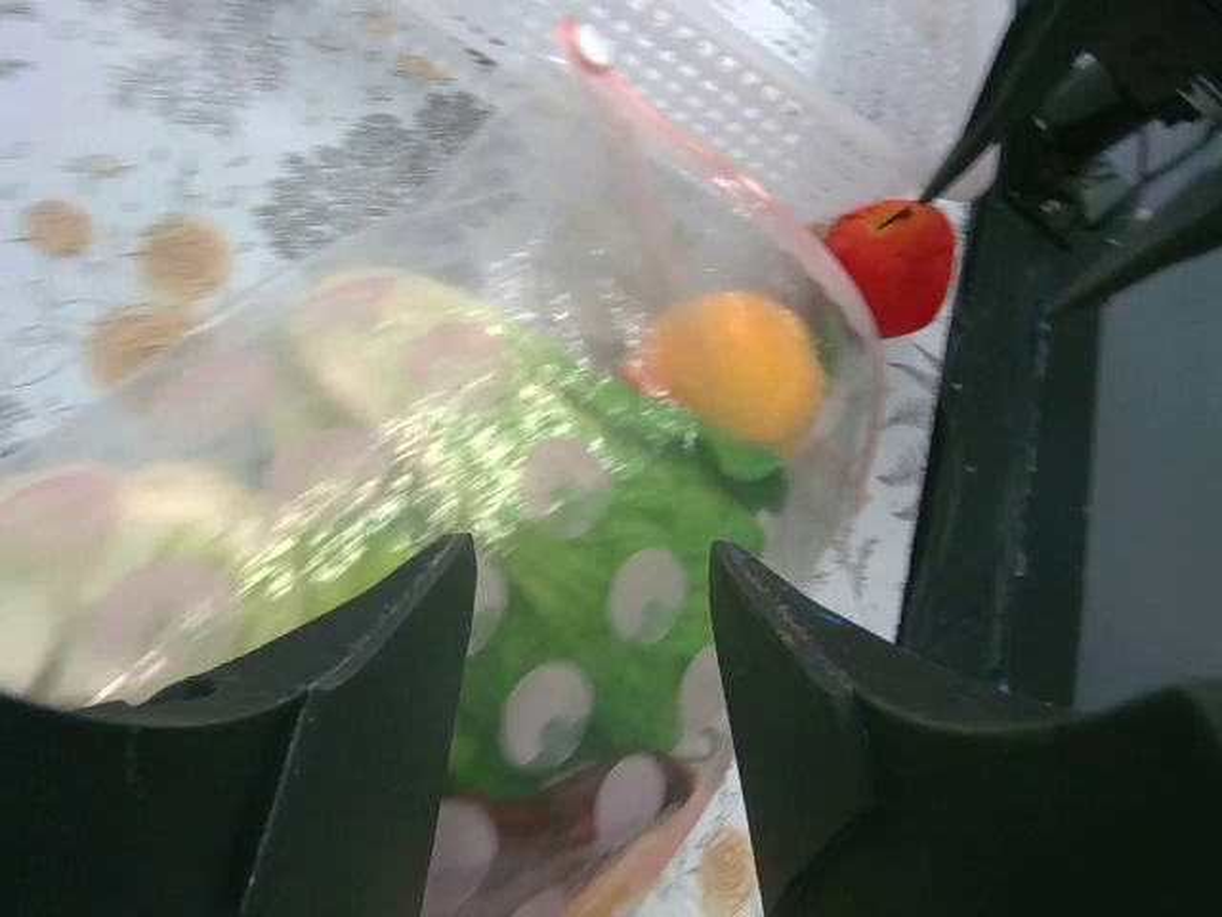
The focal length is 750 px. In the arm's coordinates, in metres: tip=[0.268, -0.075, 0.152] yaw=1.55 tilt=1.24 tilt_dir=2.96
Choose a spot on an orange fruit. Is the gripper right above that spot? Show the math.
Orange fruit: at (732, 354)
Going straight down, the gripper lands at: (526, 583)
Gap right in the picture ≈ 0.090 m
Gap up in the picture ≈ 0.097 m
Picture right, in the arm's axes = (cos(yaw), sin(yaw)) = (cos(1.55), sin(1.55)) = (0.021, 1.000)
Picture up, in the arm's axes = (-sin(yaw), cos(yaw)) = (-1.000, 0.021)
Move = gap right × picture right + gap up × picture up = 0.090 × (0.021, 1.000) + 0.097 × (-1.000, 0.021) = (-0.095, 0.092) m
Target = tip + move = (0.268, -0.075) + (-0.095, 0.092) = (0.173, 0.017) m
Distance to move = √((-0.095)² + 0.092²) = 0.132 m
Lined up (within 0.02 m)? 0.132 ≥ 0.02, so no
